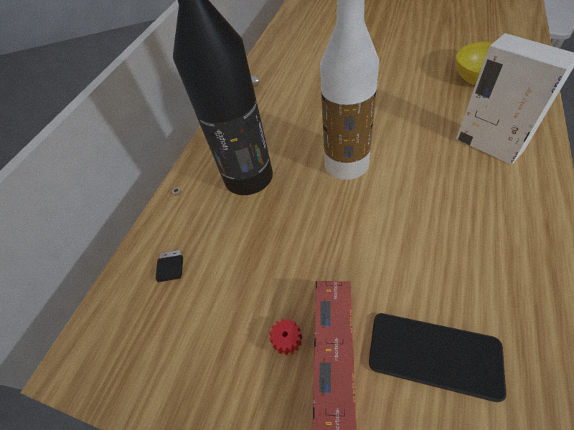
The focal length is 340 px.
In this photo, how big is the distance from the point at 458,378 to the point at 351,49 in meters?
0.394

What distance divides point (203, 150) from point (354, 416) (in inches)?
20.09

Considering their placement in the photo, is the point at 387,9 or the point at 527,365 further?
the point at 387,9

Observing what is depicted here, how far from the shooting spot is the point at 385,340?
0.411 metres

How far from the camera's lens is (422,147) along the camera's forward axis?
0.596m

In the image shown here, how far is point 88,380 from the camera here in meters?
0.434

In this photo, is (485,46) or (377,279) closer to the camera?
(377,279)

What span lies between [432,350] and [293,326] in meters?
0.164

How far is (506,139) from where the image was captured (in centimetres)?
52.8

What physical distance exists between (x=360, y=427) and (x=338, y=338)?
0.094m

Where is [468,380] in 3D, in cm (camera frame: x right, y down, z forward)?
(19.9, 18.1, 37.6)

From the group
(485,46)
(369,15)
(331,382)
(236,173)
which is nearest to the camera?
(331,382)

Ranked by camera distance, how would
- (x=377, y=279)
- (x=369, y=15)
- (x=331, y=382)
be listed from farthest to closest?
(x=369, y=15) → (x=377, y=279) → (x=331, y=382)

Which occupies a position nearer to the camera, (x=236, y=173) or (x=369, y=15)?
(x=236, y=173)

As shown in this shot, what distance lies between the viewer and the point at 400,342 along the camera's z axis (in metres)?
0.407

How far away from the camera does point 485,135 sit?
0.551 meters

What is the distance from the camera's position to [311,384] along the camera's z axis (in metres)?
0.400

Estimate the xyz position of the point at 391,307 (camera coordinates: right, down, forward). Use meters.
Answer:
(0.134, 0.119, 0.441)

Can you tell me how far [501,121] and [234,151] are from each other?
0.402 meters

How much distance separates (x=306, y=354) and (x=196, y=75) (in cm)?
35.9

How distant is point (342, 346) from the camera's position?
382mm

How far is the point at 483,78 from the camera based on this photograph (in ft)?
1.629

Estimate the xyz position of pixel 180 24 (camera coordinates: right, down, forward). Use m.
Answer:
(-0.118, -0.212, 0.381)
